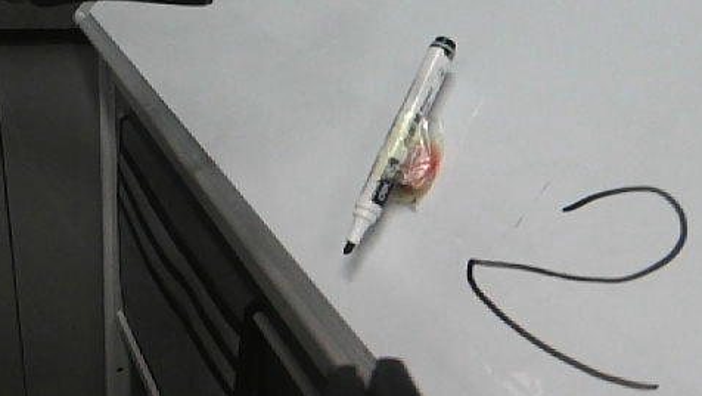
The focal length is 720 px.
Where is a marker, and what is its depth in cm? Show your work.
Pixel: (418, 102)
Edge pixels: (347, 253), (448, 39)
Size in pixels = sqrt((448 - 347)**2 + (253 - 39)**2) = 237 px
True size ~ 13.5 cm
Distance = focal length * true size / size in pixels = 720 * 13.5 / 237 = 41.0 cm
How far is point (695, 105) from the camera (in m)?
0.322
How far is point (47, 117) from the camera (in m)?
0.922
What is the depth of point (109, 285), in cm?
105.5
